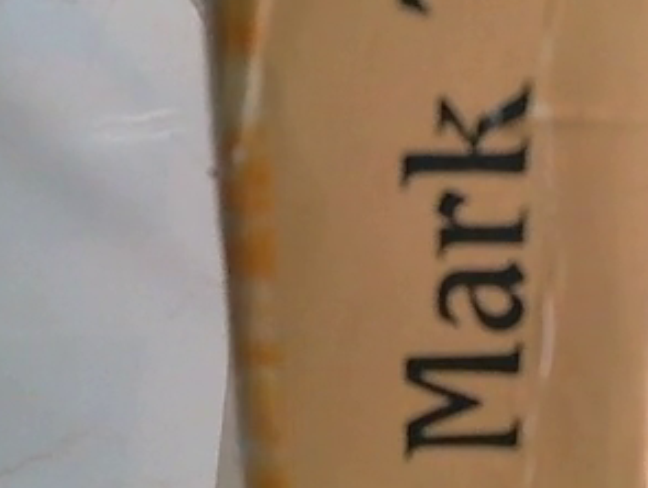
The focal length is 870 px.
Input: How far is the surface at <119, 471> away from the surface at <7, 183>? A rough figure will do.
Output: roughly 0.20 meters
Input: how far the surface at <49, 311> from the surface at <150, 374>
A rough figure will do.
Output: roughly 0.12 meters
Input: Tell me which of the surface at <9, 82> and the surface at <299, 1> sits nearer to the lens.
Output: the surface at <299, 1>
Input: the camera and the surface at <7, 183> more than 0.88 meters apart? (yes/no)
Output: no
Input: Of the surface at <444, 335> and the surface at <119, 471>, which sits deeper in the scene?
Output: the surface at <119, 471>
Input: In this picture, how far from the camera is the surface at <49, 311>? A rough figure will do.
Output: roughly 0.53 meters
